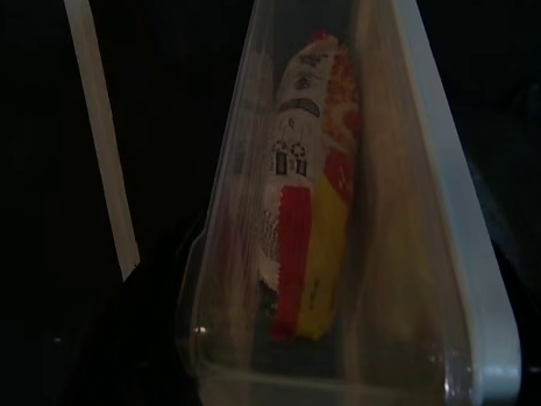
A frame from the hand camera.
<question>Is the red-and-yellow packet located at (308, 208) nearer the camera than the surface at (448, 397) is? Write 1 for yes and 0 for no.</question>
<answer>0</answer>
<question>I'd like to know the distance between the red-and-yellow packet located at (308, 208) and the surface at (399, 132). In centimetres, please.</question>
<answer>Approximately 3.0 centimeters.</answer>
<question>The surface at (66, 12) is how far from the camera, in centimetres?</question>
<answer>54.8 centimeters from the camera.</answer>
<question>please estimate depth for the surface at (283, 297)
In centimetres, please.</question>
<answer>Depth: 9.8 centimeters.</answer>
